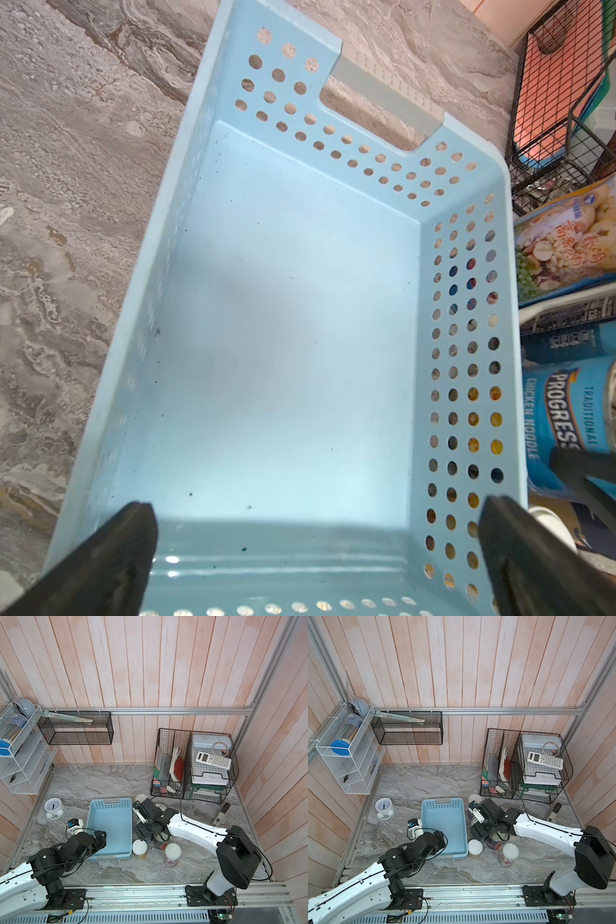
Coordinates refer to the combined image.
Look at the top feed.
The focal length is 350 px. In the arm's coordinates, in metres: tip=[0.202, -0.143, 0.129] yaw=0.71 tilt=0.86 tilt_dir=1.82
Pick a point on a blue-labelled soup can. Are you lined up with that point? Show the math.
Blue-labelled soup can: at (581, 421)
Where the gripper would land, going straight down: (225, 461)
Offset right in the image: about 0.168 m
Offset up in the image: about 0.019 m
Image right, in the arm's axes = (cos(yaw), sin(yaw)) = (cos(0.71), sin(0.71)) = (0.758, 0.652)
Image up, in the arm's axes = (-sin(yaw), cos(yaw)) = (-0.652, 0.758)
Move = offset right * image right + offset up * image up = 0.168 * (0.758, 0.652) + 0.019 * (-0.652, 0.758) = (0.115, 0.124) m
Target = tip + move = (0.202, -0.143) + (0.115, 0.124) = (0.317, -0.019) m
Length of the move = sqrt(0.115^2 + 0.124^2) = 0.169 m
Lined up (within 0.02 m)? 0.169 >= 0.02, so no
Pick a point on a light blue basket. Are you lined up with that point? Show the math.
Light blue basket: at (287, 319)
Where the gripper would land, going straight down: (225, 461)
Offset right in the image: about 0.035 m
Offset up in the image: about 0.081 m
Image right, in the arm's axes = (cos(yaw), sin(yaw)) = (cos(0.71), sin(0.71)) = (0.758, 0.652)
Image up, in the arm's axes = (-sin(yaw), cos(yaw)) = (-0.652, 0.758)
Move = offset right * image right + offset up * image up = 0.035 * (0.758, 0.652) + 0.081 * (-0.652, 0.758) = (-0.026, 0.084) m
Target = tip + move = (0.202, -0.143) + (-0.026, 0.084) = (0.176, -0.059) m
Length of the move = sqrt((-0.026)^2 + 0.084^2) = 0.088 m
Lined up (within 0.02 m)? 0.088 >= 0.02, so no
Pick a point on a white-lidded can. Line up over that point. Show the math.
White-lidded can: at (581, 241)
Where the gripper would land, going straight down: (225, 461)
Offset right in the image: about 0.189 m
Offset up in the image: about 0.121 m
Image right, in the arm's axes = (cos(yaw), sin(yaw)) = (cos(0.71), sin(0.71)) = (0.758, 0.652)
Image up, in the arm's axes = (-sin(yaw), cos(yaw)) = (-0.652, 0.758)
Move = offset right * image right + offset up * image up = 0.189 * (0.758, 0.652) + 0.121 * (-0.652, 0.758) = (0.064, 0.215) m
Target = tip + move = (0.202, -0.143) + (0.064, 0.215) = (0.266, 0.072) m
Length of the move = sqrt(0.064^2 + 0.215^2) = 0.224 m
Already lined up (within 0.02 m)? 0.224 >= 0.02, so no
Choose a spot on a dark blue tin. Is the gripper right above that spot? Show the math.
Dark blue tin: at (597, 330)
Where the gripper would land, going straight down: (225, 461)
Offset right in the image: about 0.235 m
Offset up in the image: about 0.077 m
Image right, in the arm's axes = (cos(yaw), sin(yaw)) = (cos(0.71), sin(0.71)) = (0.758, 0.652)
Image up, in the arm's axes = (-sin(yaw), cos(yaw)) = (-0.652, 0.758)
Move = offset right * image right + offset up * image up = 0.235 * (0.758, 0.652) + 0.077 * (-0.652, 0.758) = (0.128, 0.212) m
Target = tip + move = (0.202, -0.143) + (0.128, 0.212) = (0.330, 0.069) m
Length of the move = sqrt(0.128^2 + 0.212^2) = 0.248 m
Lined up (within 0.02 m)? 0.248 >= 0.02, so no
